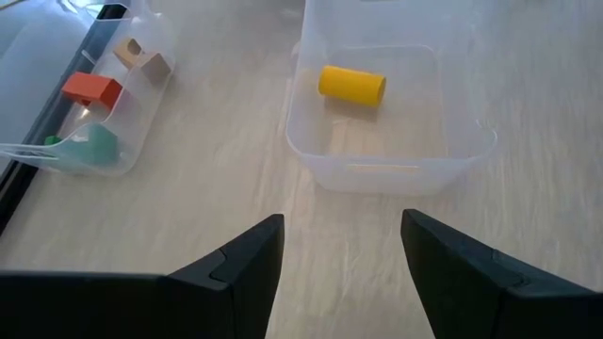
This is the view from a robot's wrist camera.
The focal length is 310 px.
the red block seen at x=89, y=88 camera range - 0.34 m.
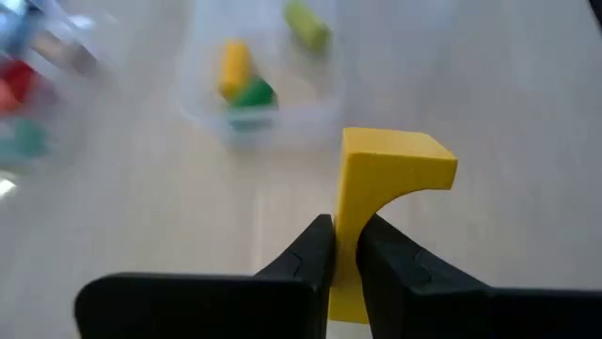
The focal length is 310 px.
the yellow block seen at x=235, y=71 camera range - 0.32 m.
